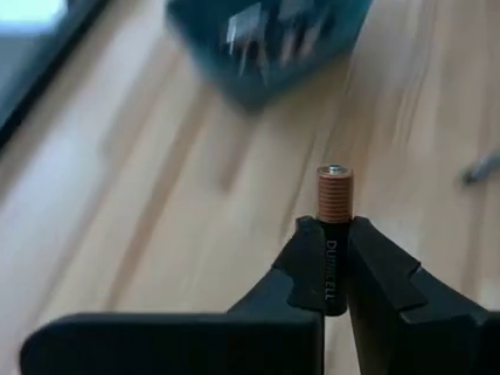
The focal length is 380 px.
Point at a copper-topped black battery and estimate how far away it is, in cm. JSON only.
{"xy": [333, 174], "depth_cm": 9.8}
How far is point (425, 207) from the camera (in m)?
0.269
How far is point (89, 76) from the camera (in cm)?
32.6
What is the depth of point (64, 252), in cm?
25.6
